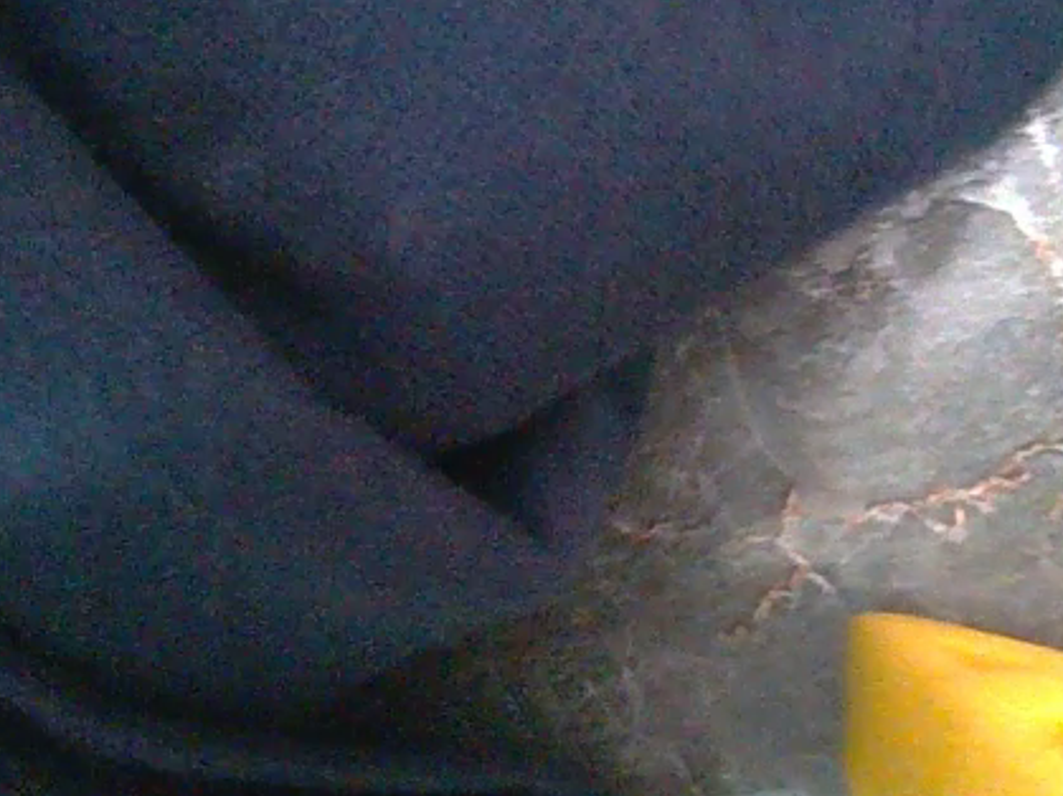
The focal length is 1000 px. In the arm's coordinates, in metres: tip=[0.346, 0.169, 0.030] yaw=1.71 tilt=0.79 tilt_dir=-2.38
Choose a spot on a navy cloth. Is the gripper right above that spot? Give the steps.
Navy cloth: at (308, 69)
Spot straight below the gripper: (596, 629)
Error right in the image ≈ 0.001 m
Error up in the image ≈ 0.046 m
Image right, in the arm's axes = (cos(yaw), sin(yaw)) = (cos(1.71), sin(1.71)) = (-0.139, 0.990)
Image up, in the arm's axes = (-sin(yaw), cos(yaw)) = (-0.990, -0.139)
Move = error right × image right + error up × image up = 0.001 × (-0.139, 0.990) + 0.046 × (-0.990, -0.139) = (-0.046, -0.005) m
Goal = tip + move = (0.346, 0.169) + (-0.046, -0.005) = (0.300, 0.164) m
Length of the move = √((-0.046)² + (-0.005)²) = 0.046 m
Lined up (within 0.02 m)? 0.046 ≥ 0.02, so no
